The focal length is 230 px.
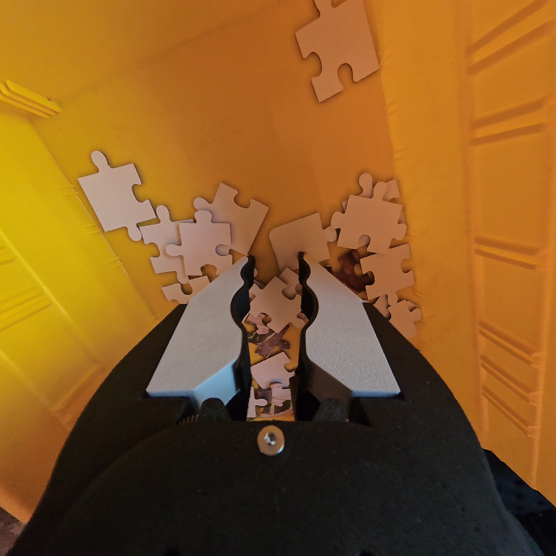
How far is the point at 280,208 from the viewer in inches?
5.68

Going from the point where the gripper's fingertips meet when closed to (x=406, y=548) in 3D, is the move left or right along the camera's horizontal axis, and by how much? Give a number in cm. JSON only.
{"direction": "right", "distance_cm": 2.1}

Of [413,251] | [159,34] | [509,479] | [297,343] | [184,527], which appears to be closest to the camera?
[184,527]

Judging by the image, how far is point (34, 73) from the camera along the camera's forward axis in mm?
106

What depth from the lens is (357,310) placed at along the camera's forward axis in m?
0.091

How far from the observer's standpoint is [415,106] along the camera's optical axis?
0.108 meters

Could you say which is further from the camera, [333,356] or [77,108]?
[77,108]

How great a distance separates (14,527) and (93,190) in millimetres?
2571

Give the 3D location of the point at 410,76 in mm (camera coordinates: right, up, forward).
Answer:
(60, 91, 105)

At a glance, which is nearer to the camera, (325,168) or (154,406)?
(154,406)

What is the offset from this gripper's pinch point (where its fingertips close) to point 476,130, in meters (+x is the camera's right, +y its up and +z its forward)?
(0.075, 0.041, -0.066)

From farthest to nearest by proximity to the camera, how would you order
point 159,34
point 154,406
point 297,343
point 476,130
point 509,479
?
1. point 509,479
2. point 297,343
3. point 159,34
4. point 476,130
5. point 154,406

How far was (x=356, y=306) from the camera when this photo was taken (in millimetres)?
92

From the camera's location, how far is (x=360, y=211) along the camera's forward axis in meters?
0.144

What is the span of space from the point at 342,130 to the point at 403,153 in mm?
36

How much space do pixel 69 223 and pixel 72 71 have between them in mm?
73

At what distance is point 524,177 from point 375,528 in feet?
0.354

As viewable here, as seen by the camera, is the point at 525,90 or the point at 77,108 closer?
the point at 525,90

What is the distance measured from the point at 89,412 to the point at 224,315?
4.5 centimetres

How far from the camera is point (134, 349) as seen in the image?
0.075 m

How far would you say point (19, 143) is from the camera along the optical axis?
116 mm

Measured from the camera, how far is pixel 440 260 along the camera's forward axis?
13.1 centimetres

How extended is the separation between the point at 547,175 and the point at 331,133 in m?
0.093

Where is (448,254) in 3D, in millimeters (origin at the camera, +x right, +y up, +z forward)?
(90, 13, 124)

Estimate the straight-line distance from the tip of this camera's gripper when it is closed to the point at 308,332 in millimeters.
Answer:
80

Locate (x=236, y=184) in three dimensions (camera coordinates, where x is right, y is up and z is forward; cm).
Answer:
(-2.5, 5.6, 13.9)

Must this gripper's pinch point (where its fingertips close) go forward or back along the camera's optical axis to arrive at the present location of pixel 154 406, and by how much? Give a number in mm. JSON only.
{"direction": "back", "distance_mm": 92}
